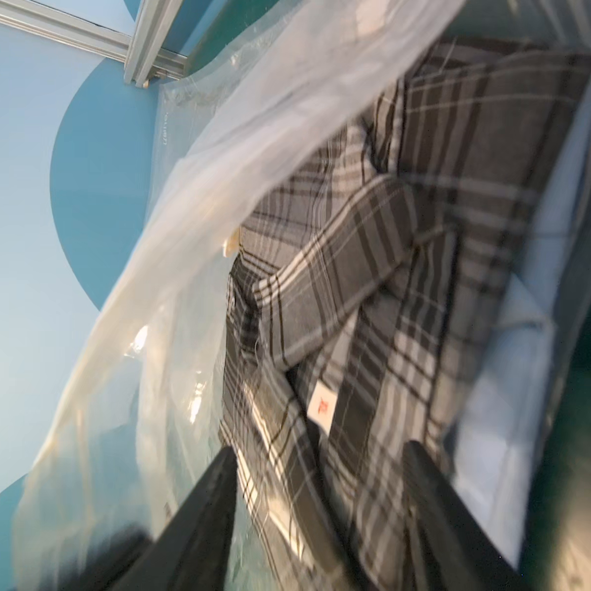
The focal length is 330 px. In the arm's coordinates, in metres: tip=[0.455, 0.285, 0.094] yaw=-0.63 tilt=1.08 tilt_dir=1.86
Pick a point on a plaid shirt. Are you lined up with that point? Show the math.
Plaid shirt: at (450, 204)
Spot straight below the gripper: (414, 444)
Error right in the image ≈ 0.014 m
Error up in the image ≈ 0.081 m
Image right, in the arm's axes = (cos(yaw), sin(yaw)) = (cos(-0.63), sin(-0.63)) = (0.808, -0.589)
Image up, in the arm's axes = (-sin(yaw), cos(yaw)) = (0.589, 0.808)
Move = error right × image right + error up × image up = 0.014 × (0.808, -0.589) + 0.081 × (0.589, 0.808) = (0.059, 0.057) m
Target = tip + move = (0.455, 0.285) + (0.059, 0.057) = (0.514, 0.342) m
Length of the move = √(0.059² + 0.057²) = 0.082 m
Lined up (within 0.02 m)? 0.082 ≥ 0.02, so no
